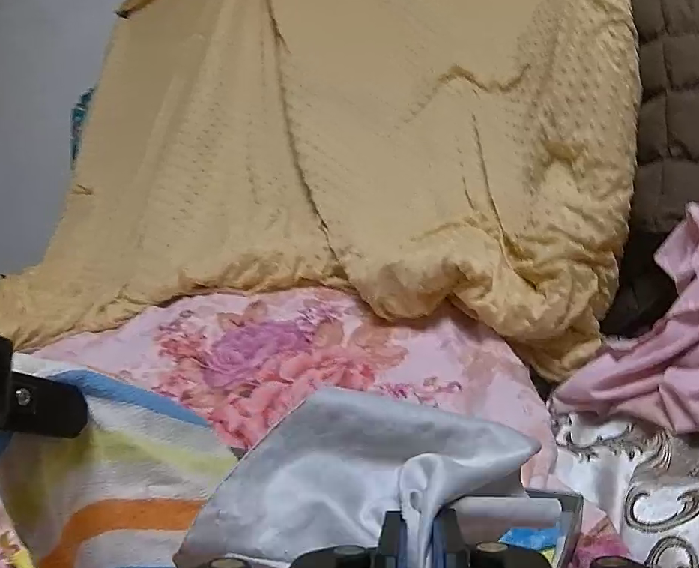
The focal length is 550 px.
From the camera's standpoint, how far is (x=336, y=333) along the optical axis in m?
0.698

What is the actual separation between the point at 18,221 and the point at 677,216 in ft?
5.165

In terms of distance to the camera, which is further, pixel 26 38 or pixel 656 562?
pixel 26 38

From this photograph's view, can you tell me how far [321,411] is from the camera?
6.31 inches

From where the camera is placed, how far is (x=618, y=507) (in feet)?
1.104

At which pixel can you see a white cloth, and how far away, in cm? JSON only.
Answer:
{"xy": [365, 469], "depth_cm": 14.6}

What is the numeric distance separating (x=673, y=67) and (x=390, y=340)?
507 mm

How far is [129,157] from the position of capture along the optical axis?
1122 mm

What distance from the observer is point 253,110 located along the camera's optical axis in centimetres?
100.4

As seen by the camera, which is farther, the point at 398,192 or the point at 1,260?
the point at 1,260

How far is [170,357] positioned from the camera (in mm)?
687

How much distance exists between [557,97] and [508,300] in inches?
11.77

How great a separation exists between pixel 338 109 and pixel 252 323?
1.466ft

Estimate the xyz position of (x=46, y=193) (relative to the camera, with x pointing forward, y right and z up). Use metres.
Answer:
(1.372, -0.841, 0.283)

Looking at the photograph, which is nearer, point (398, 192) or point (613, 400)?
point (613, 400)

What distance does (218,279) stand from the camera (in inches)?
31.36

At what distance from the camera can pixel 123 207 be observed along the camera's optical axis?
1.049 metres

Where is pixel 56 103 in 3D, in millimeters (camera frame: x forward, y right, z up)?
(1348, -819, 534)
